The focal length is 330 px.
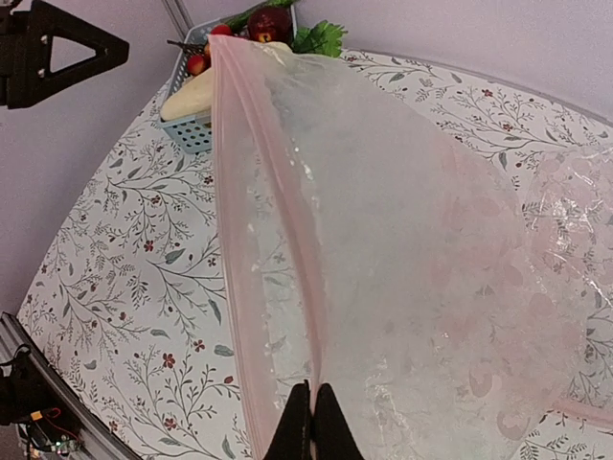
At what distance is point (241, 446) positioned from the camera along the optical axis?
0.29m

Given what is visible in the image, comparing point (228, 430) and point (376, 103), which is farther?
point (376, 103)

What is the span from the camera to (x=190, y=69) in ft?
1.59

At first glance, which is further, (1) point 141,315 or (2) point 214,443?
(1) point 141,315

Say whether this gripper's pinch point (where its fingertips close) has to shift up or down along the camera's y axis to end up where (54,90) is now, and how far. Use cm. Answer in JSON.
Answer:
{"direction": "up", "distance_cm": 13.7}

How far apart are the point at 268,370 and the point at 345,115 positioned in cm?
34.3

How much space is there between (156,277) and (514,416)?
17.86 inches

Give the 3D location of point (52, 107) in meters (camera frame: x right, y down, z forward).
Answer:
(-0.460, -0.217, 0.435)

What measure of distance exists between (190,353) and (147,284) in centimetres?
11.5

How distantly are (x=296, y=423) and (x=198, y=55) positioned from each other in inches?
22.67

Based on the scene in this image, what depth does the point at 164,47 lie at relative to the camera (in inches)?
24.28

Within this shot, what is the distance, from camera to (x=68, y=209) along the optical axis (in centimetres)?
52.9

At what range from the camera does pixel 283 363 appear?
0.32 m

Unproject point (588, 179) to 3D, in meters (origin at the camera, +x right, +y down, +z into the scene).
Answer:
(0.396, -0.069, 0.338)

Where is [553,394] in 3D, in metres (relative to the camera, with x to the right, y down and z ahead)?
(0.260, 0.176, 0.247)

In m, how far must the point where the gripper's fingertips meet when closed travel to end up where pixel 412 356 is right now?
0.24

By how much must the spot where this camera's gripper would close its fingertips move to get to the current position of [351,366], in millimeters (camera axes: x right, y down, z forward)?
(43, 86, 212)

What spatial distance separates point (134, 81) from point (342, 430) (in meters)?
0.74

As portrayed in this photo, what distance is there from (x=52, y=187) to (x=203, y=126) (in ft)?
1.17

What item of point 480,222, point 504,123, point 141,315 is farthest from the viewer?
point 504,123

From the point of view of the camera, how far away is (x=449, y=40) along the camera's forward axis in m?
0.45

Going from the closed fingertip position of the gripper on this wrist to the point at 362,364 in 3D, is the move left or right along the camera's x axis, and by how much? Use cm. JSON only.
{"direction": "right", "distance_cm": 5.4}

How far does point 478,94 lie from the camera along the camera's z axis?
1.426ft

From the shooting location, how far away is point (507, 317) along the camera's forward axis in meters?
0.29

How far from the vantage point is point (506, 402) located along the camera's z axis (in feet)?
0.84

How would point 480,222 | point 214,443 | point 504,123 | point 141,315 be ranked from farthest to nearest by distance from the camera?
point 504,123, point 141,315, point 480,222, point 214,443

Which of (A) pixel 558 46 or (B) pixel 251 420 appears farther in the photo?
(A) pixel 558 46
